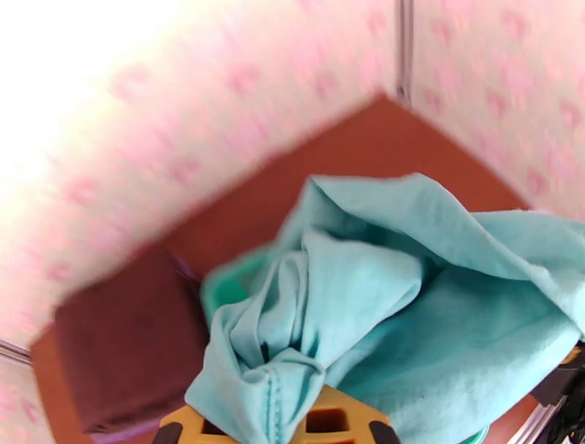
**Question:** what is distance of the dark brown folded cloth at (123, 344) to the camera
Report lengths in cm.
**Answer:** 42.2cm.

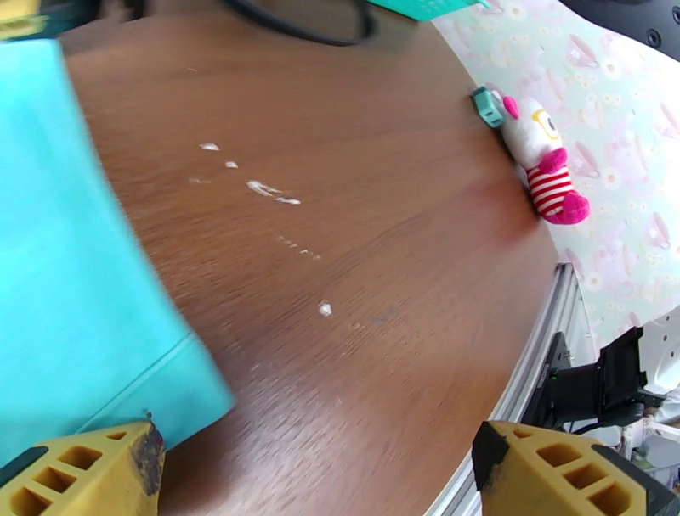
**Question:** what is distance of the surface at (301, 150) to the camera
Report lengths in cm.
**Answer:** 19.2cm.

